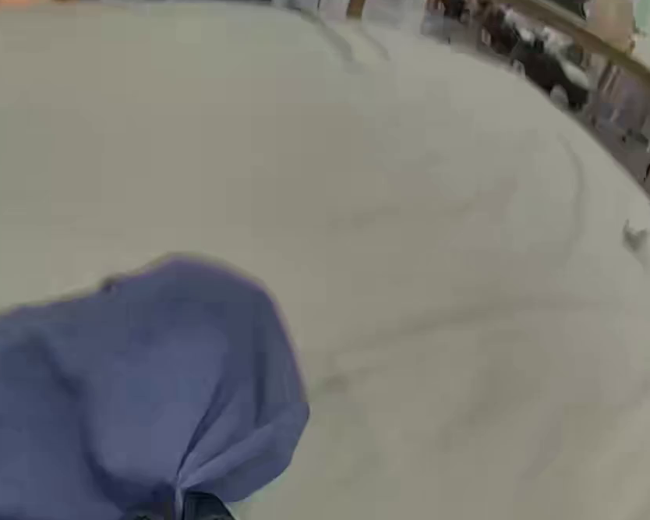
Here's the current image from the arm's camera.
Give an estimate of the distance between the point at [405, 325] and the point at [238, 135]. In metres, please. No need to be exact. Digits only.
0.19
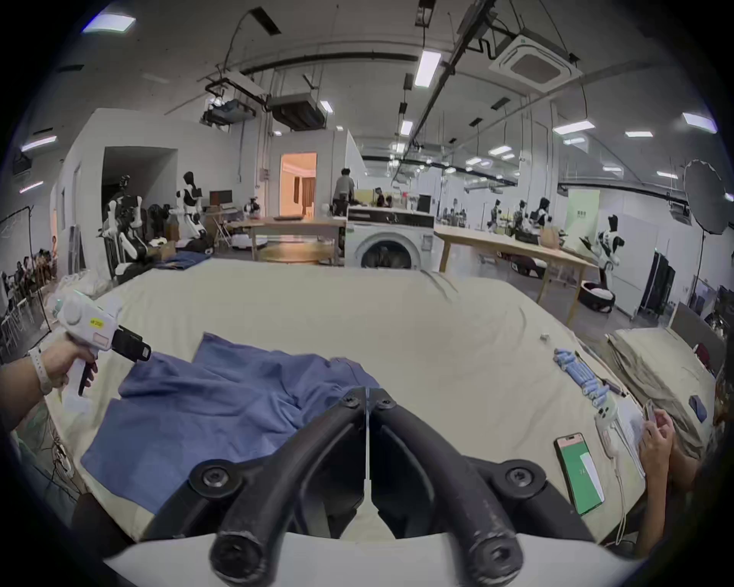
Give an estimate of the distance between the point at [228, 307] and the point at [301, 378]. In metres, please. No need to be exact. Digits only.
0.40
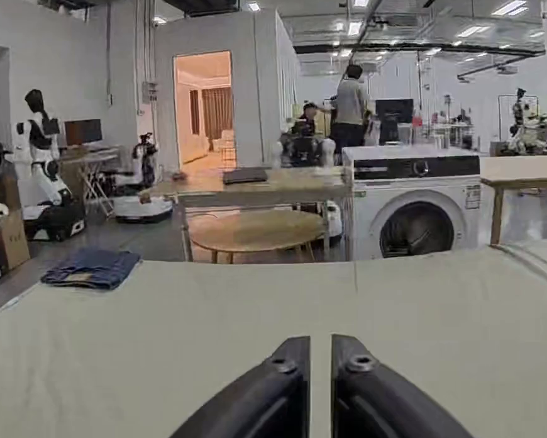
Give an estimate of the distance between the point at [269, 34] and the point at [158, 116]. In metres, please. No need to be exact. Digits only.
2.56
